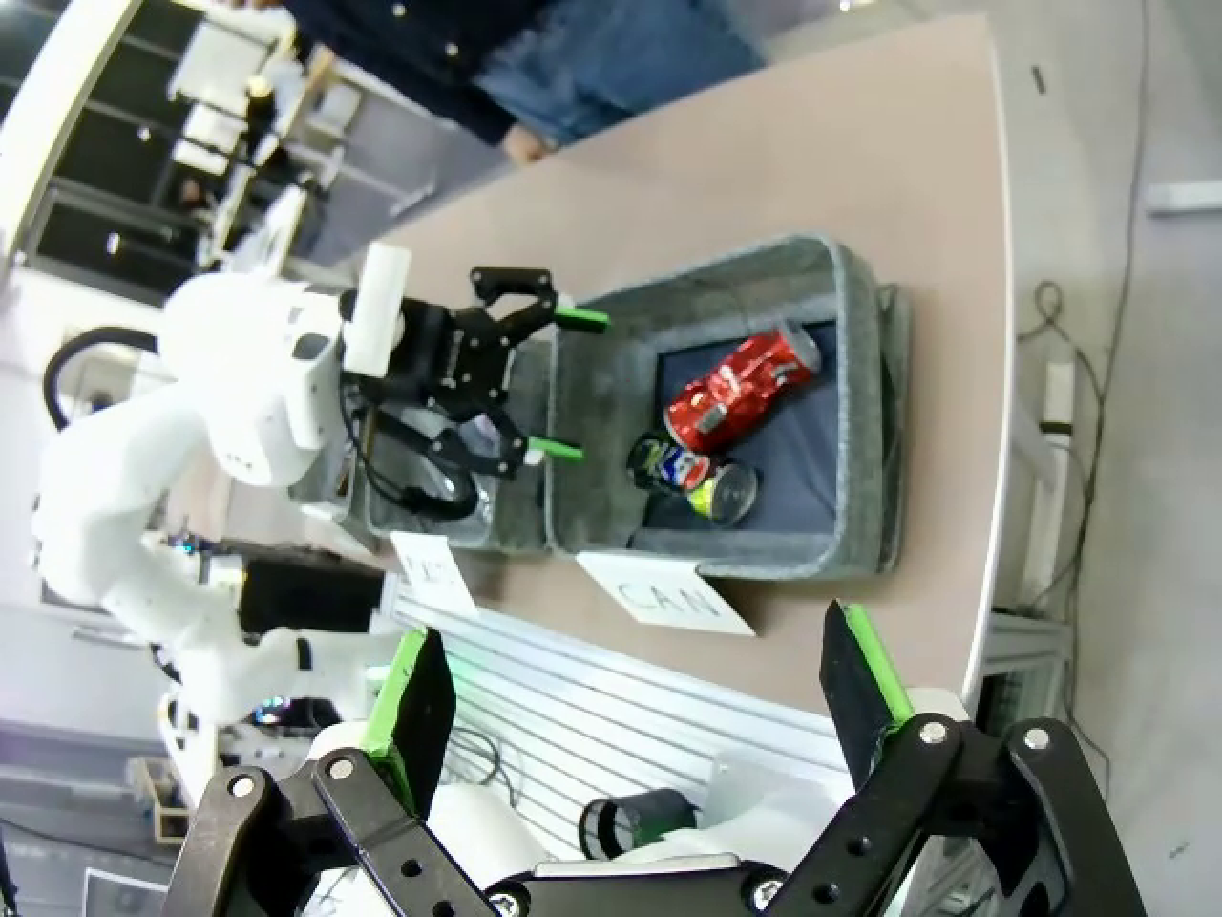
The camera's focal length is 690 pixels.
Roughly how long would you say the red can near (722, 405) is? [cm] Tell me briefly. It's 14 centimeters long.
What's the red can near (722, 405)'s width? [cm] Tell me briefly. Around 5 centimeters, I'd say.
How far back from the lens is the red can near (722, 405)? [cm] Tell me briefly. Around 54 centimeters.
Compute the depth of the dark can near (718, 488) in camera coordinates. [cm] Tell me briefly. The dark can near (718, 488) sits about 54 centimeters away.
